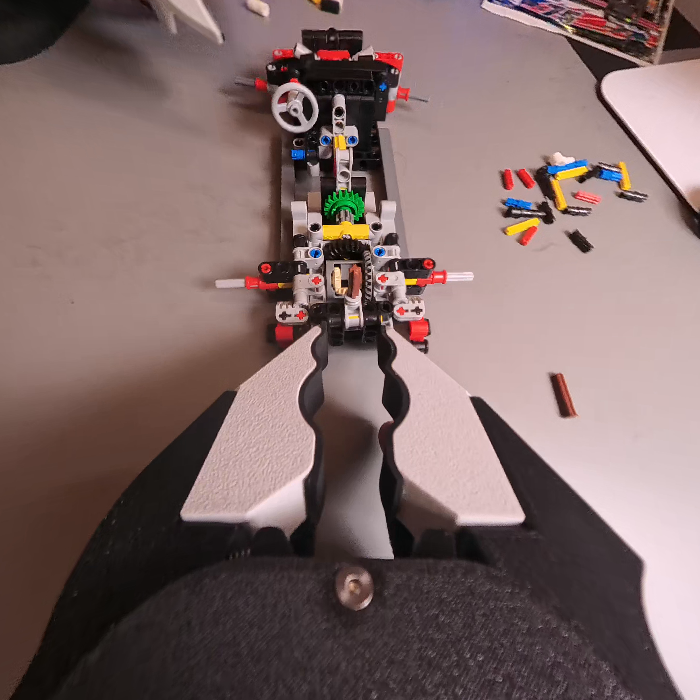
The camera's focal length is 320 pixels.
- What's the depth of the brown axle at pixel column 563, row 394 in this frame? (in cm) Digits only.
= 16.6
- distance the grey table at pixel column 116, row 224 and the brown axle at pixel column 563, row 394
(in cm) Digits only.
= 27.1
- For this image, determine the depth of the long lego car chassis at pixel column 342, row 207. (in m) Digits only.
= 0.175
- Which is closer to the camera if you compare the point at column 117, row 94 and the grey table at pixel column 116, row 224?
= grey table at pixel column 116, row 224
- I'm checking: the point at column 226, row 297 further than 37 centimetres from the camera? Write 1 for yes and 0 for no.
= 0
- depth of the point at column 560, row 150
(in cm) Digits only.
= 24.0
